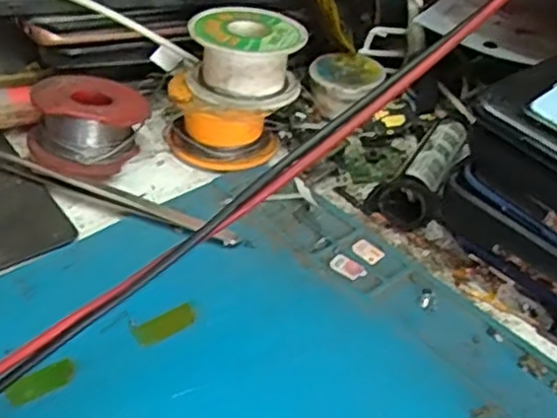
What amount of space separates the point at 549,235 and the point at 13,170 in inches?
8.74

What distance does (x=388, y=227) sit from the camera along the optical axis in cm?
30.6

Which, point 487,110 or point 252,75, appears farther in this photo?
point 252,75

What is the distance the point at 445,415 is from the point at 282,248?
93mm

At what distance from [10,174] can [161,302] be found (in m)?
0.102

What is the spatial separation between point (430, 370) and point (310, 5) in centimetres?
22.4

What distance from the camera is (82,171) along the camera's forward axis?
30.8cm

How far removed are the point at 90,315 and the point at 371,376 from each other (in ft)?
0.320

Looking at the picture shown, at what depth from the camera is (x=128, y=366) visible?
9.19 inches

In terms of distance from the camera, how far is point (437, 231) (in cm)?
30.7

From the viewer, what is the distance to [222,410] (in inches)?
8.84

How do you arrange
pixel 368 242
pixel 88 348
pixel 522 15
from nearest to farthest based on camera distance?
pixel 88 348 → pixel 368 242 → pixel 522 15

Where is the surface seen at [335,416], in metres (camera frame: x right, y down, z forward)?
(0.019, 0.067, 0.227)

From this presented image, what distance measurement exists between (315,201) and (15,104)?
0.483ft

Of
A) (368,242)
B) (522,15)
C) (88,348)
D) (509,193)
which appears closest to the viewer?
(88,348)

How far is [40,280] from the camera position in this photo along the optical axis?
0.263 m

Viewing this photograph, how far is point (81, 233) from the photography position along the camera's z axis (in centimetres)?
28.2

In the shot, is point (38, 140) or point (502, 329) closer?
point (502, 329)

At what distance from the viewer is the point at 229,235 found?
28.7 centimetres

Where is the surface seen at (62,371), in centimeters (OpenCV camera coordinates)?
(-7.2, 5.4, 22.9)

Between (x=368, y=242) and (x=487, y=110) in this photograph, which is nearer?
(x=487, y=110)

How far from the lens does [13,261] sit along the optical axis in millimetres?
265

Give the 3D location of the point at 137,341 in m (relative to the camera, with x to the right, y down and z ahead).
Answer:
(-0.049, 0.046, 0.242)
